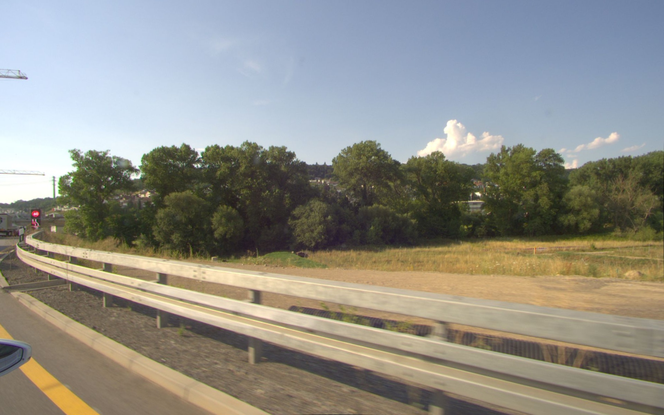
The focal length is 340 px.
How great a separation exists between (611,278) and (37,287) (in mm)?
19792

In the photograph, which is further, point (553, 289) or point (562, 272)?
point (562, 272)

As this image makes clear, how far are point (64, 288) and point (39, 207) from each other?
75943 mm

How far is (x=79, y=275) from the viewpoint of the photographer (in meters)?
6.12

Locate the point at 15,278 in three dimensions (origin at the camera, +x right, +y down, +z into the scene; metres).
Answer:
(-7.86, 1.55, 8.41)

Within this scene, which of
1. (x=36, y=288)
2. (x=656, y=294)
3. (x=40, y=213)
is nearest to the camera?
(x=36, y=288)

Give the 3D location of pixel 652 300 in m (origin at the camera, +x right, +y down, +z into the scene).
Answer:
(9.30, 2.43, 9.87)

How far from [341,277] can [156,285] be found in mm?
6492

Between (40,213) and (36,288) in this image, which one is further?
(40,213)

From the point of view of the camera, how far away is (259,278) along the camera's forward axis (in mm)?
12770

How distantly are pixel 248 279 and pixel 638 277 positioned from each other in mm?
17958

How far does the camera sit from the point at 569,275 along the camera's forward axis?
1520cm

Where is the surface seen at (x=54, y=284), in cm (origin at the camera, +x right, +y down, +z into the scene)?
(-628, 155, 768)

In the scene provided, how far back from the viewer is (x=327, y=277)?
13.1 meters

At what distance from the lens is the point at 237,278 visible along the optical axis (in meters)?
12.7

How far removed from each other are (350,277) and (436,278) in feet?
11.0

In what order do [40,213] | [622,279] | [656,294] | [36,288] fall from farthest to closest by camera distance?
[40,213]
[622,279]
[656,294]
[36,288]

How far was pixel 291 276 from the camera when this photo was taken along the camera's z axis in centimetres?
1320

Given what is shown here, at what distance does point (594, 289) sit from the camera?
1170cm

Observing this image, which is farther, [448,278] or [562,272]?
[562,272]

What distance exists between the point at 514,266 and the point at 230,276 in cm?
1344

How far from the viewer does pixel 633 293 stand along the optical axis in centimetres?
1112

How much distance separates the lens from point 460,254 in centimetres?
7373
